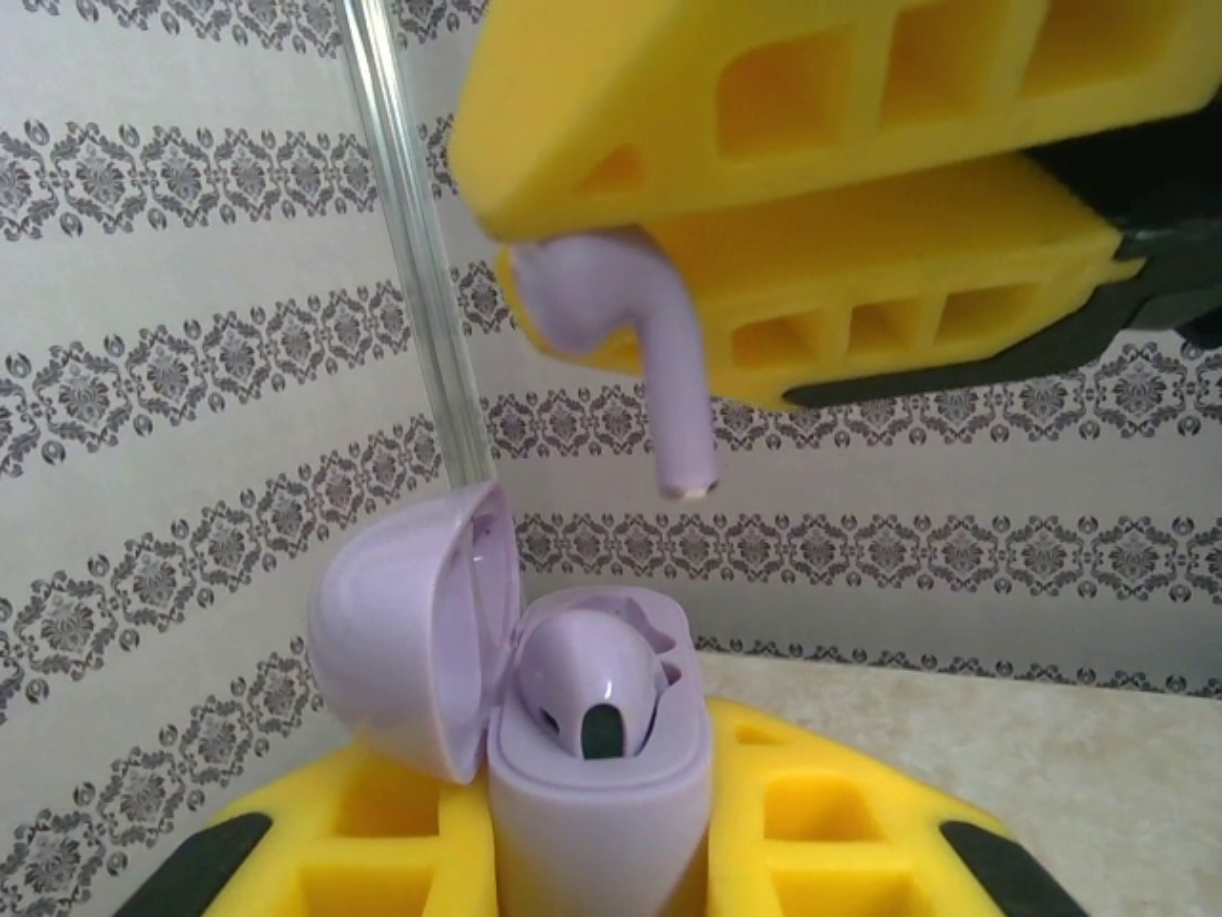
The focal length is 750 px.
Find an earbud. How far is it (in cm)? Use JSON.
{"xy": [592, 679], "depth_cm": 6.4}
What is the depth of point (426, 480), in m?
0.772
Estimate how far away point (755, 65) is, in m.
0.065
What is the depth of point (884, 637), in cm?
67.9
